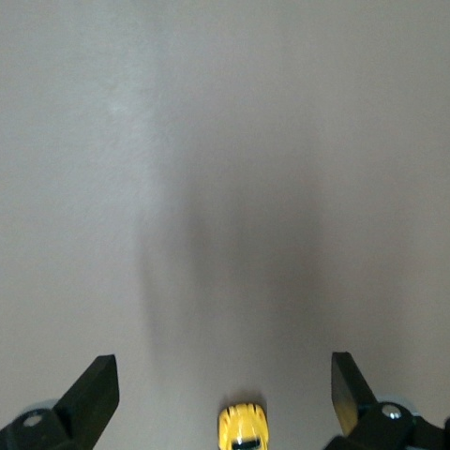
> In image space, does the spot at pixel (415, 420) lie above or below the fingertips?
below
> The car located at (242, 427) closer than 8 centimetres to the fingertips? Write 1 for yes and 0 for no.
0
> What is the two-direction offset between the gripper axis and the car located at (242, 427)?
right 0.5 centimetres; down 13.4 centimetres
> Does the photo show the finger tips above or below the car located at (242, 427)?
above
